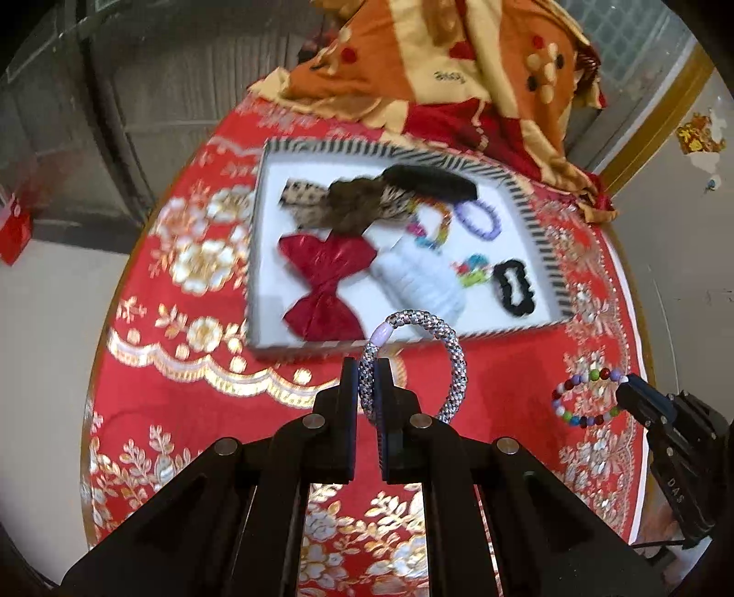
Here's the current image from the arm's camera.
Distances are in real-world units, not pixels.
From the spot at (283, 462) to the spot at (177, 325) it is 19.4 centimetres.
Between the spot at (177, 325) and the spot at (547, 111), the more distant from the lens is the spot at (547, 111).
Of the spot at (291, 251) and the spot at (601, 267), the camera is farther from the spot at (601, 267).
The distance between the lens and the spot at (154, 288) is 20.1 centimetres.
